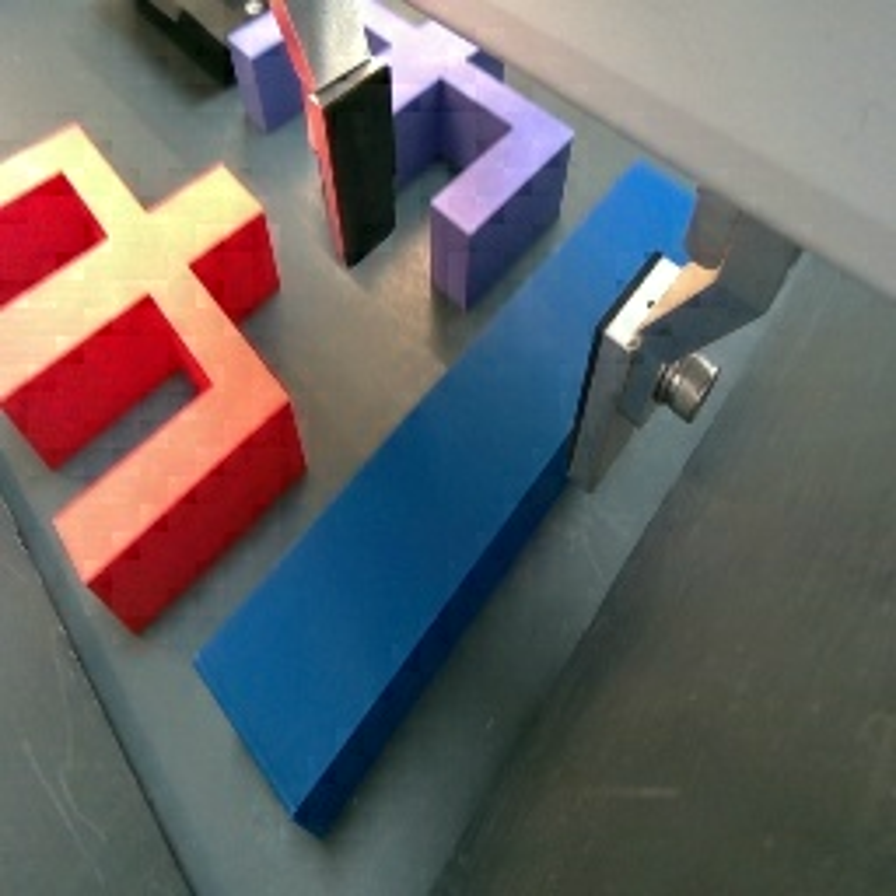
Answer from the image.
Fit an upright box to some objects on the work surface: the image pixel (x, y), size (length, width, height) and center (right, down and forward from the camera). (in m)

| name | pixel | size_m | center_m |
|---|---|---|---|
| blue rectangular block | [320, 666] | [0.193, 0.039, 0.037] | [0.018, -0.001, 0.176] |

